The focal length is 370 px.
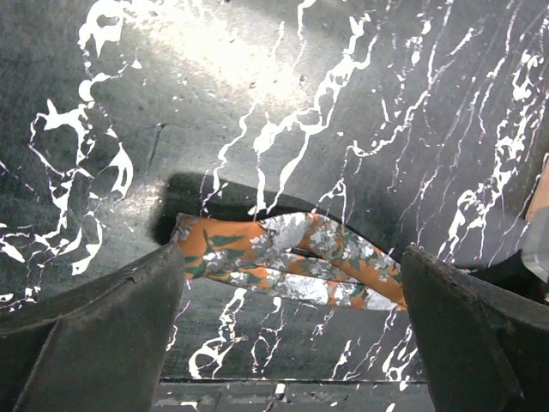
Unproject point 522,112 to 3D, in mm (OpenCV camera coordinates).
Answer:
(238, -89, 339)

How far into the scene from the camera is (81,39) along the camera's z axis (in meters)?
0.187

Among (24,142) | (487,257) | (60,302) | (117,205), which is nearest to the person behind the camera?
(60,302)

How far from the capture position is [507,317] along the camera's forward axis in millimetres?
73

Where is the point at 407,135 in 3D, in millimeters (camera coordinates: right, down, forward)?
(106, -56, 289)

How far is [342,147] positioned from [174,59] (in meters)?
0.127

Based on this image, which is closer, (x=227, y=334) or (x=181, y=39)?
(x=181, y=39)

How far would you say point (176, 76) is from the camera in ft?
0.686

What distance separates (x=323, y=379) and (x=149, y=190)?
0.241 meters

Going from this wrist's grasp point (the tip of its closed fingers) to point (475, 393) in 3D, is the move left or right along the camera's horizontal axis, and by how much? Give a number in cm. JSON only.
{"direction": "right", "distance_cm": 4.1}

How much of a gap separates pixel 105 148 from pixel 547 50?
0.382 m

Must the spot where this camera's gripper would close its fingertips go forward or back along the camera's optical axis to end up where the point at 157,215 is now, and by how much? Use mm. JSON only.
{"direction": "forward", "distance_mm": 80}

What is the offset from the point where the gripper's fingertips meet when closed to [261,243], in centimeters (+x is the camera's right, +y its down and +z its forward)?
(-1.5, 0.6, 10.1)

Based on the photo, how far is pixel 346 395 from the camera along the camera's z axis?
365 mm

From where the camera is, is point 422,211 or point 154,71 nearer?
point 154,71

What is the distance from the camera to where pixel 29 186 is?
19.8cm

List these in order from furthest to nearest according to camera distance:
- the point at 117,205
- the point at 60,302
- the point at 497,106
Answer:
1. the point at 497,106
2. the point at 117,205
3. the point at 60,302

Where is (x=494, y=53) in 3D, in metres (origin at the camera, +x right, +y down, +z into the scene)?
(0.186, -0.129, 0.301)

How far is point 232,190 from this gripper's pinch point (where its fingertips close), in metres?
0.105

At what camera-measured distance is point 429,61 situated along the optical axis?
27.5cm

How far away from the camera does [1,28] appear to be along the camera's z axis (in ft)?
0.570

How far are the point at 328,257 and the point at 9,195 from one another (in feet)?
0.672

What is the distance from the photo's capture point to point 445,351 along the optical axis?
0.101 meters

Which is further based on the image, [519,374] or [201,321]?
[201,321]

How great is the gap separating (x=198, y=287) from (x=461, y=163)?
25.0 cm

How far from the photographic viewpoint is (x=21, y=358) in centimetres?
6.4

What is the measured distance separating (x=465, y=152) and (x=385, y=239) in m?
0.109
